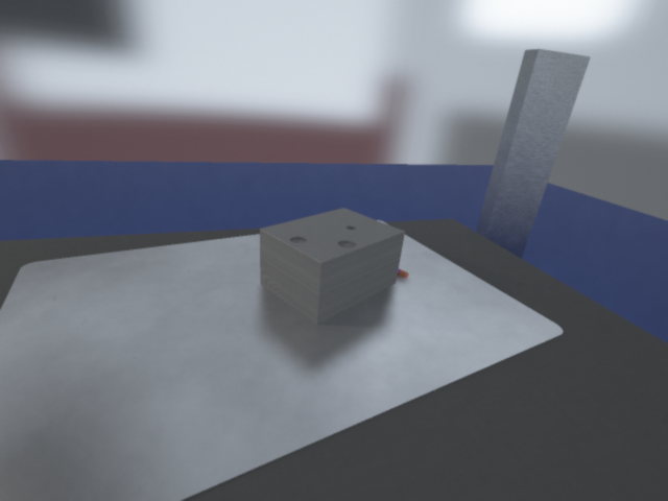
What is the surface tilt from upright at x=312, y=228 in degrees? 90°.
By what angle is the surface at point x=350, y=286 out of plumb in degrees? 0°.
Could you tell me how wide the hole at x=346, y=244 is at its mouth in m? 0.021 m.
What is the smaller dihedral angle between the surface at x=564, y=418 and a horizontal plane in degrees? 0°.
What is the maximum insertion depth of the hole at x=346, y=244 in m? 0.003 m.
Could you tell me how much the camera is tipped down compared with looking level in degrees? 25°.
